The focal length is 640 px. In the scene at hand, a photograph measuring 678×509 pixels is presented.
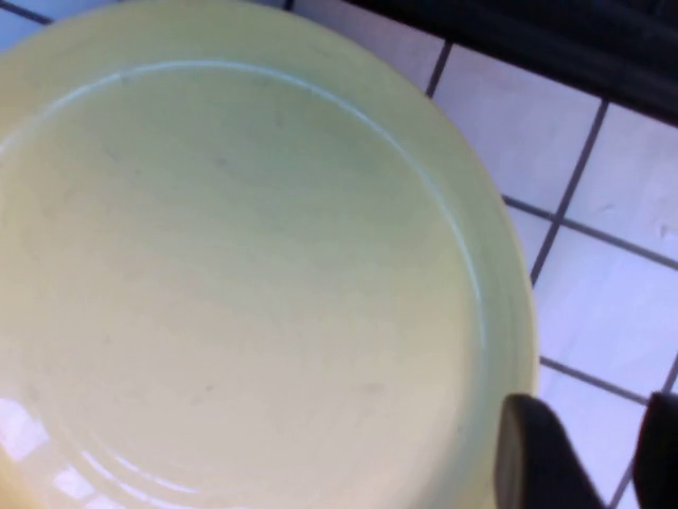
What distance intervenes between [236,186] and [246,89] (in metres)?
0.031

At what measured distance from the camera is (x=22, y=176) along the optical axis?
219 millimetres

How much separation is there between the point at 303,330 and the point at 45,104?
114 millimetres

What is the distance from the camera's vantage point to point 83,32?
7.79 inches

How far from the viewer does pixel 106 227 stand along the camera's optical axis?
0.219 m

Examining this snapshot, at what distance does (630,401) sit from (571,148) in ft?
0.285

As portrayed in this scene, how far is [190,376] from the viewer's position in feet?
0.725

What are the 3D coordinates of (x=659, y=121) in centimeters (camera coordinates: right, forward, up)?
(10.5, 20.7, 4.5)

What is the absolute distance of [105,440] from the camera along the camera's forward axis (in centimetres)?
22.4

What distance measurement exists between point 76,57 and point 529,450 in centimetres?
18.0

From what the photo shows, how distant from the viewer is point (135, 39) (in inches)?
7.90

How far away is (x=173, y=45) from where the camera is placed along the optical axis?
0.202m

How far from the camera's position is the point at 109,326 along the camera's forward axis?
0.222 meters

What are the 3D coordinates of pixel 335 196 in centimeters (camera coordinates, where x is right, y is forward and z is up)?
(0.2, 21.1, 2.2)

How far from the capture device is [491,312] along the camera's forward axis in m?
0.207

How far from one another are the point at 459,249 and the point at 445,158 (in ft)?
0.098

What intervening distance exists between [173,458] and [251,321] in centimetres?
5.5

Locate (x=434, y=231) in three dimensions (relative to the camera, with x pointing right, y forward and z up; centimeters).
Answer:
(3.4, 20.9, 1.0)
